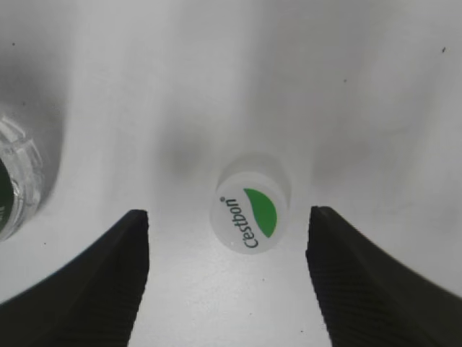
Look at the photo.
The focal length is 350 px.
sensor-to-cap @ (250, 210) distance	5.8 in
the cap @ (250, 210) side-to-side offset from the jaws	right 0.4 in
